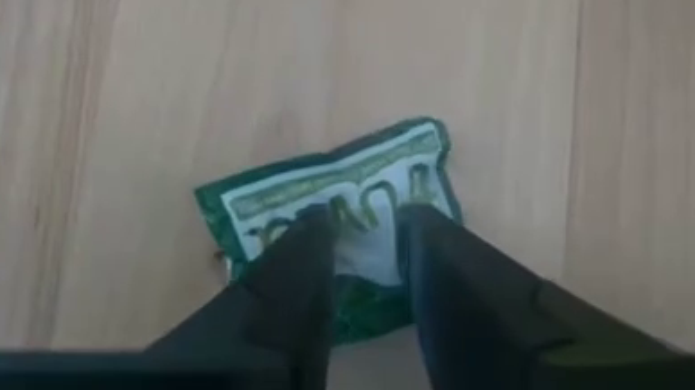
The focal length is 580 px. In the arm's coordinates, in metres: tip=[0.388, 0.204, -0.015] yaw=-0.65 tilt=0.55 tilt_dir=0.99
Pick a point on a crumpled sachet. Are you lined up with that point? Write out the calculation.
Crumpled sachet: pixel (370, 241)
Spot straight below the gripper: (376, 242)
Error right in the image ≈ -0.002 m
Error up in the image ≈ 0.000 m
Image right, in the arm's axes = (cos(yaw), sin(yaw)) = (cos(-0.65), sin(-0.65)) = (0.796, -0.605)
Image up, in the arm's axes = (-sin(yaw), cos(yaw)) = (0.605, 0.796)
Move = error right × image right + error up × image up = -0.002 × (0.796, -0.605) + 0.000 × (0.605, 0.796) = (-0.002, 0.001) m
Target = tip + move = (0.388, 0.204) + (-0.002, 0.001) = (0.386, 0.205) m
Length of the move = √((-0.002)² + 0.001²) = 0.002 m
Lined up (within 0.02 m)? 0.002 < 0.02, so yes
